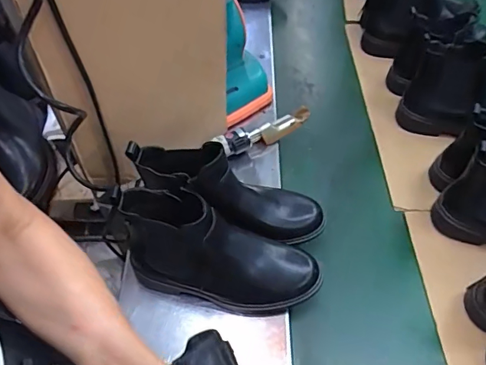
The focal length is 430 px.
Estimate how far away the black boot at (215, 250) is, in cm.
54.6
